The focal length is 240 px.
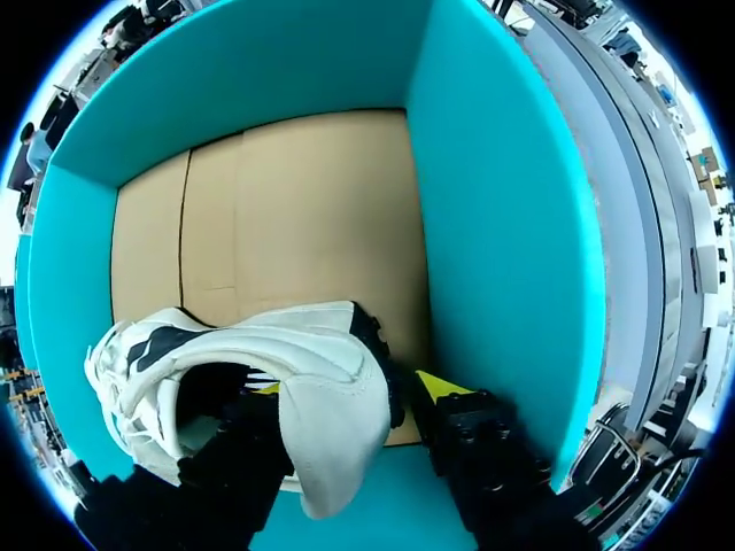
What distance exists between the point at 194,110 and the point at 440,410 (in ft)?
0.820

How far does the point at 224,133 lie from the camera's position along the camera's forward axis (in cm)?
16.6

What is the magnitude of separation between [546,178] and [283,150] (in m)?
0.186

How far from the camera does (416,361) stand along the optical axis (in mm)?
167

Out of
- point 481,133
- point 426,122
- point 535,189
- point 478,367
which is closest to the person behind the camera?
point 535,189

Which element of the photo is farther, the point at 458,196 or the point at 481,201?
the point at 458,196

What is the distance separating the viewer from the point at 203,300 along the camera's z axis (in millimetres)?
168

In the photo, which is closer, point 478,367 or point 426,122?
point 478,367

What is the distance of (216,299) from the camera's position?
0.550ft

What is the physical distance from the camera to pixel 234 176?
169 mm

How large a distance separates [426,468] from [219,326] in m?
0.189

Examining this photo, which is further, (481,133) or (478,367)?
(478,367)

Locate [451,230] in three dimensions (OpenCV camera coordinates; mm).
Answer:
(46, -27, 122)

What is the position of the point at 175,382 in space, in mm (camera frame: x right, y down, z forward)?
(-85, 46, 77)

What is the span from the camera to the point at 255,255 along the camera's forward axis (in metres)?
0.168

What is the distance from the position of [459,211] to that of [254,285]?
0.146m

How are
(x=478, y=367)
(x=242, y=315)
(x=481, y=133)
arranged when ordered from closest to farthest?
(x=481, y=133) → (x=478, y=367) → (x=242, y=315)

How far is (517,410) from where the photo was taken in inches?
2.47

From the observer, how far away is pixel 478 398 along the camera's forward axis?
77mm

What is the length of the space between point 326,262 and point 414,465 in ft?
0.528

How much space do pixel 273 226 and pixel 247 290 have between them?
0.171 ft

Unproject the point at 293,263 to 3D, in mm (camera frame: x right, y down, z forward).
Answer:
(-51, -13, 168)

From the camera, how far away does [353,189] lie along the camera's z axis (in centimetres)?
16.9
